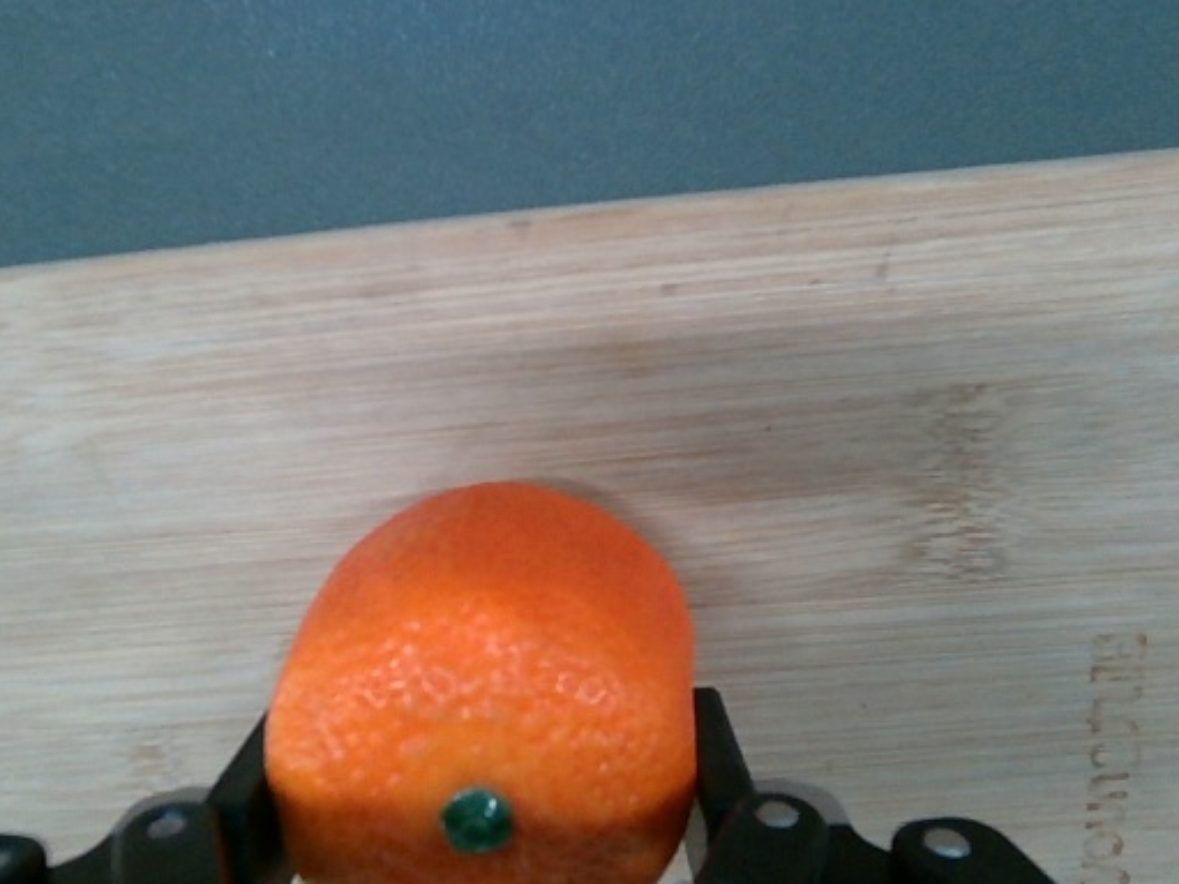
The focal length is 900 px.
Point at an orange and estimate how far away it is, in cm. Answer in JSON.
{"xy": [481, 716], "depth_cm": 11.5}
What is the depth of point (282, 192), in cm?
16.2
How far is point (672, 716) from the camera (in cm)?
12.6
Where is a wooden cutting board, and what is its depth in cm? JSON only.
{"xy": [942, 432], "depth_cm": 15.5}
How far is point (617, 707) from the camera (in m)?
0.120
